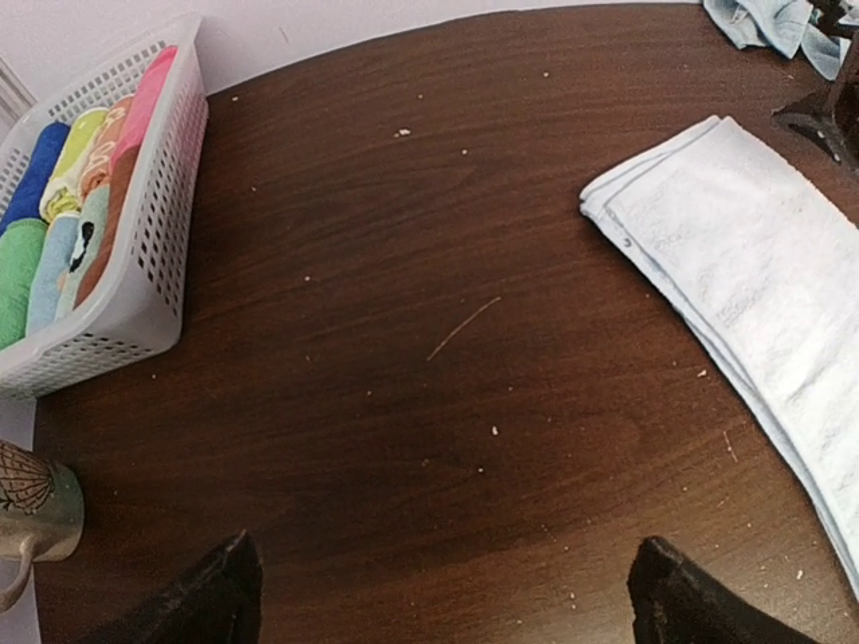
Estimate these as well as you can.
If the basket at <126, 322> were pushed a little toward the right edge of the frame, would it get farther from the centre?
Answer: no
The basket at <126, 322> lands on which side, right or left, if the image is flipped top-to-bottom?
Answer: left
